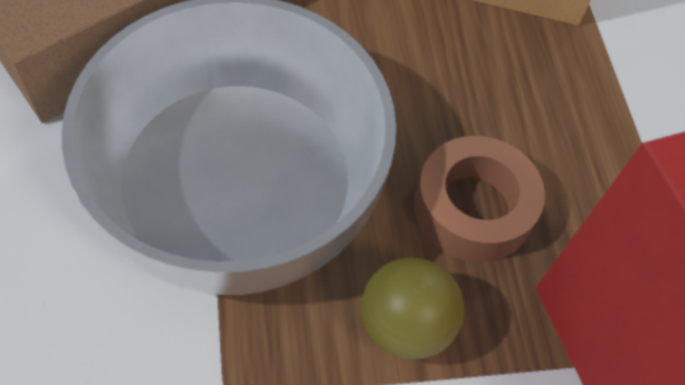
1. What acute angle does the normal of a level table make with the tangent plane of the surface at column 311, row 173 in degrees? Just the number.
90
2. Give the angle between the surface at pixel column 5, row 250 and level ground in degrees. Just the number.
0
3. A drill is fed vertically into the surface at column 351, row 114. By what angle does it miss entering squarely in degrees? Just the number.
69
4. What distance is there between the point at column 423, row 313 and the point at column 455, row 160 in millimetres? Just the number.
84
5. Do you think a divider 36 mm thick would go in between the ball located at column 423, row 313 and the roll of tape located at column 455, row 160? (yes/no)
no
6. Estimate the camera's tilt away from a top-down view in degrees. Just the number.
30
